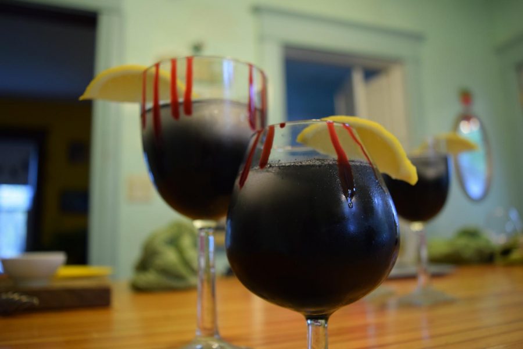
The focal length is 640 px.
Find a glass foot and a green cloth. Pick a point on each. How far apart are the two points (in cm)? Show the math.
Glass foot: at (425, 297), depth ≈ 67.1 cm
Green cloth: at (168, 259), depth ≈ 86.0 cm
Offset across the image ≈ 29.6 cm
Depth offset = 86.0 - 67.1 = 18.9 cm
Straight-line distance = √(offset across the image² + depth offset²) = √(29.6² + 18.9²) = 35.1 cm
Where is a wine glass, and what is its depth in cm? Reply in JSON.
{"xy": [422, 213], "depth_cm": 68.5}
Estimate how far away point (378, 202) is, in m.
0.45
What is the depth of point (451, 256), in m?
1.12
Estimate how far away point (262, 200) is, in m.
0.44
